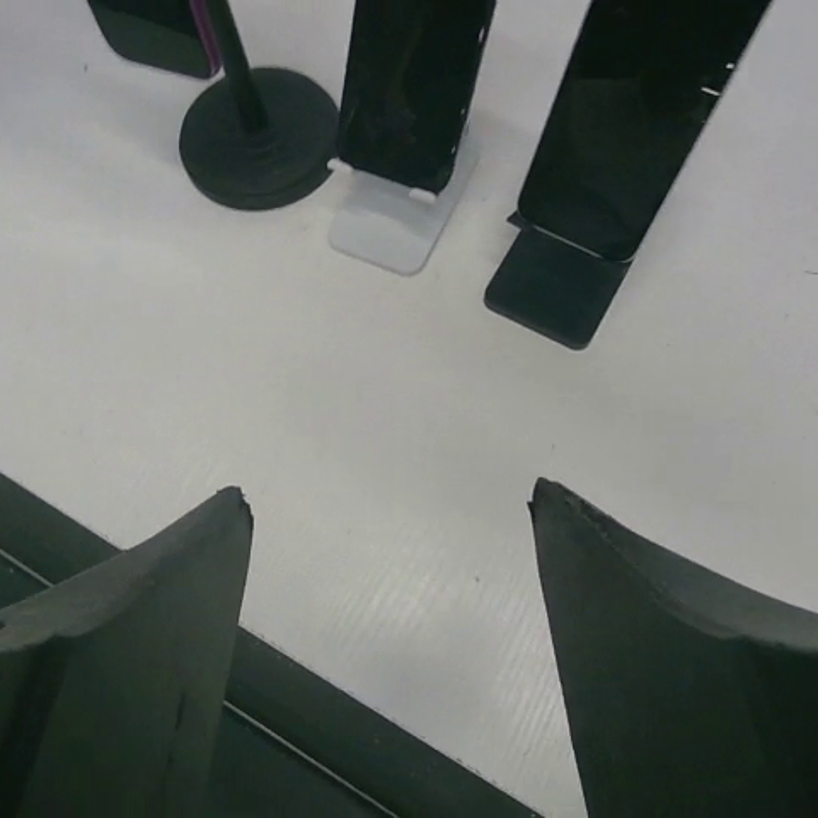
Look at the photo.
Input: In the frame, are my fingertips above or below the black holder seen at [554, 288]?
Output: below
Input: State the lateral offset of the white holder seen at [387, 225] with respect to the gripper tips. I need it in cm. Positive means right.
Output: -0.4
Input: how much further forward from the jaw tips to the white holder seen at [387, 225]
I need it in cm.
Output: 28.2
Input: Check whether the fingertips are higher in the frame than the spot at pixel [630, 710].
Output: yes
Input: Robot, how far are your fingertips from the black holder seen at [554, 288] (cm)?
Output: 28.6
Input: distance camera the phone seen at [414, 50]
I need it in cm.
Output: 33.9
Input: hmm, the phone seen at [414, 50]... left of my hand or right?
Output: right
